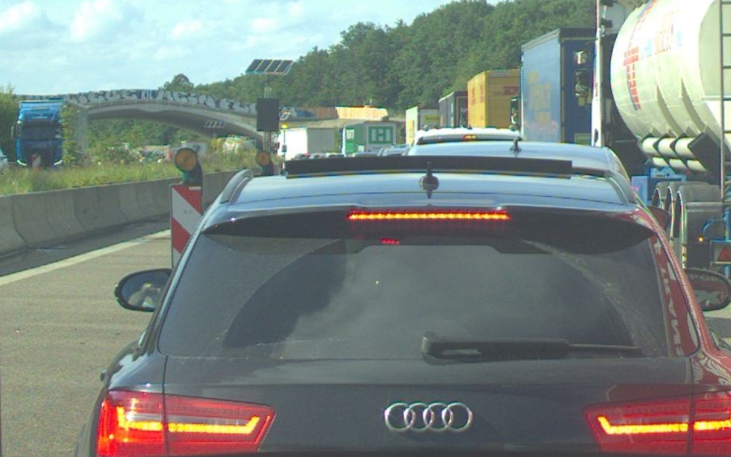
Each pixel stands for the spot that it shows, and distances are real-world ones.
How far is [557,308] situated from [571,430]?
0.35 m

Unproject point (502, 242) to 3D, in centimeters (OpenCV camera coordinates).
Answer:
(33, 3, 665)

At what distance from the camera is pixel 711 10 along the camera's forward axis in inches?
1115

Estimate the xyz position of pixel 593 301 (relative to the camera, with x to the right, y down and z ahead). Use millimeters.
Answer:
(533, 169, 6456)

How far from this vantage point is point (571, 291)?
6.43 metres

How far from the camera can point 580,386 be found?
21.1 ft

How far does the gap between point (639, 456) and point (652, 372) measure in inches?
7.8

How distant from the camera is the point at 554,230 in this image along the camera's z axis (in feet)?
22.3

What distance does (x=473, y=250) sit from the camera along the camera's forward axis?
6.95 meters

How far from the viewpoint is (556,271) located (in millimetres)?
6488

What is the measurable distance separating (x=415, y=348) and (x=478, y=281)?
0.73 feet

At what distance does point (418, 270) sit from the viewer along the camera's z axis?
6549 mm

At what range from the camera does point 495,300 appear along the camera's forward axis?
21.3 ft

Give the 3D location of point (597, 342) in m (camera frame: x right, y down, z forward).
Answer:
(0.55, 0.27, 6.62)

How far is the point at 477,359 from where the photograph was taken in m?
6.51
